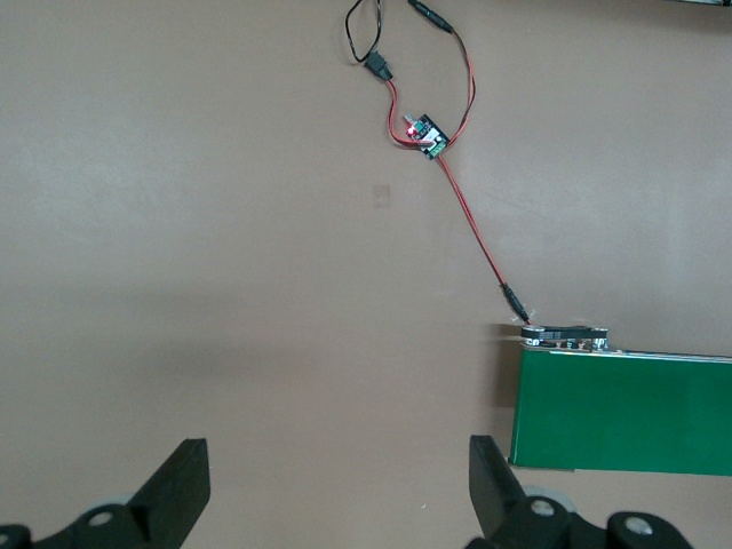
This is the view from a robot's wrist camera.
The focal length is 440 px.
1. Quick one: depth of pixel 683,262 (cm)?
60.4
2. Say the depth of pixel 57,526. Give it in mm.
612
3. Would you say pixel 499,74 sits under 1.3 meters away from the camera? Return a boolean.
true
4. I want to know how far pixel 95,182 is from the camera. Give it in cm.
56.8
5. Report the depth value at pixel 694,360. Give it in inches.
21.6
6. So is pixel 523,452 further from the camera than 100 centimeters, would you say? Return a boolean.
false
